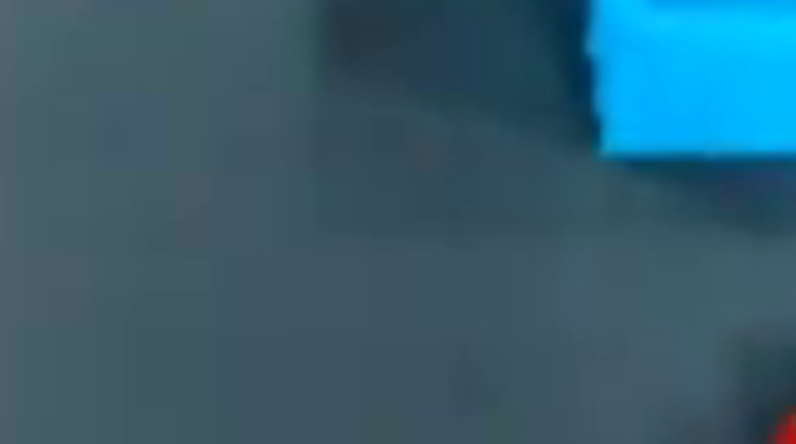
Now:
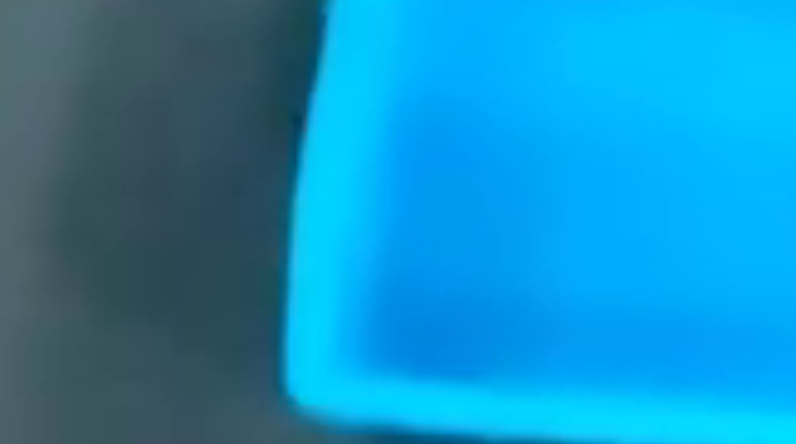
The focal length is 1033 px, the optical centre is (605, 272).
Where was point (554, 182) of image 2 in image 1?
out of view
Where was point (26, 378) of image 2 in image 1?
[314, 149]
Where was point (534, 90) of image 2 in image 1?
out of view
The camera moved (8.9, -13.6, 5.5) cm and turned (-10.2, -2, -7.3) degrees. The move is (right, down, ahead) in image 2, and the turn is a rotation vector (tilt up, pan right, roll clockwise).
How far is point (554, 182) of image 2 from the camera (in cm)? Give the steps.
In image 1: out of view, so can't triangulate
Depth ≈ 29.6 cm
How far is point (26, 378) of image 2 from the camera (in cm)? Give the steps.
In image 1: (314, 149)
Lens distortion: too large to triangulate
Depth ≈ 25.5 cm
